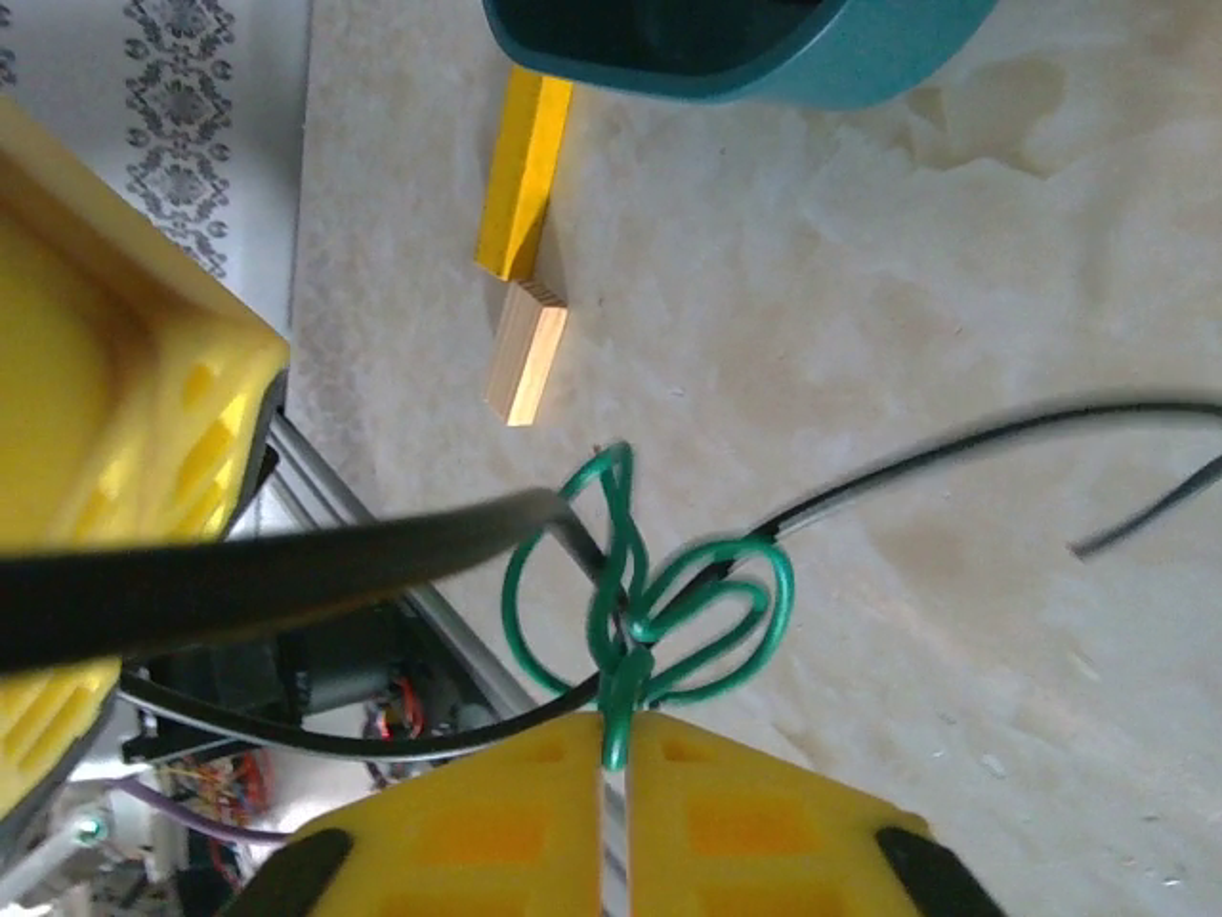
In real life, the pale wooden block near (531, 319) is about 6.4 cm long.
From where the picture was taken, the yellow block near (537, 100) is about 30.6 cm away.
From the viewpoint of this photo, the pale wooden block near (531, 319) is 32.2 cm away.
